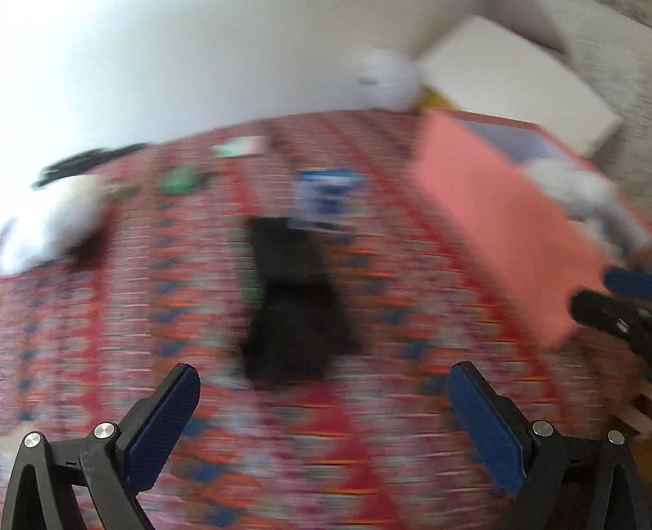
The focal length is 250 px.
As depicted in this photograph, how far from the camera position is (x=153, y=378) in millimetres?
198

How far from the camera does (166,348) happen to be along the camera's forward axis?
0.221 m

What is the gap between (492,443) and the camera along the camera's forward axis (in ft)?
0.177

